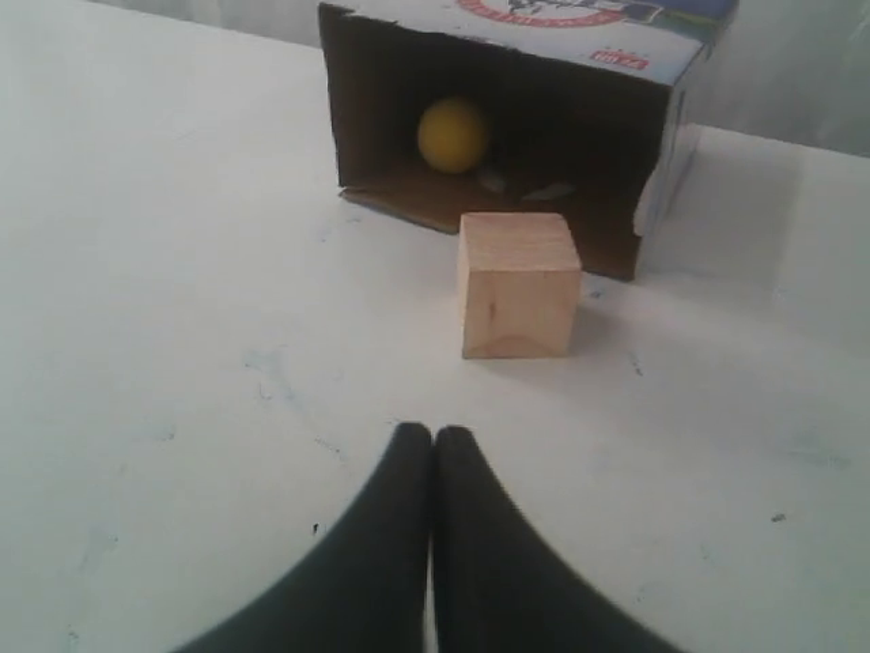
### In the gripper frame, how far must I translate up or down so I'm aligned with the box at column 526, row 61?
6.4 centimetres up.

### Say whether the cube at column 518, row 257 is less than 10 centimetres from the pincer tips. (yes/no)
No.

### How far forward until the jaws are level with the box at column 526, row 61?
About 31.9 centimetres.

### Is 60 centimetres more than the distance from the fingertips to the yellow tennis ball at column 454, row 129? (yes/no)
Yes.

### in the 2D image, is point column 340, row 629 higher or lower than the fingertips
Lower.

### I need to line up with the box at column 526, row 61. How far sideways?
5.9 centimetres to the right.

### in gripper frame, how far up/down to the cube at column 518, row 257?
3.2 centimetres down.

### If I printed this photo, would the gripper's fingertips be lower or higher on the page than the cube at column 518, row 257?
Lower.

